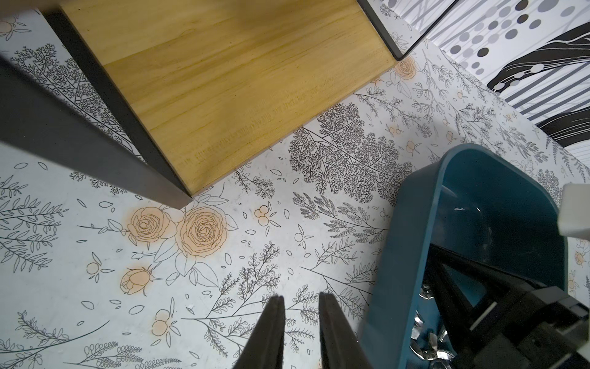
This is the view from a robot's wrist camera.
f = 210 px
(1) If the camera pans right, does the floral cloth at pixel column 138, row 283 leave the frame earlier or later than whatever is at the centre right now?
Solution: earlier
(2) After a quarter turn to the left, which edge would the floral cloth at pixel column 138, row 283 be closer to, the bottom or top?
Solution: bottom
(3) Moving sideways at a steady speed, the dark teal storage box at pixel column 470, row 205 would exit the picture quickest by heading which way, right or left?
Solution: right
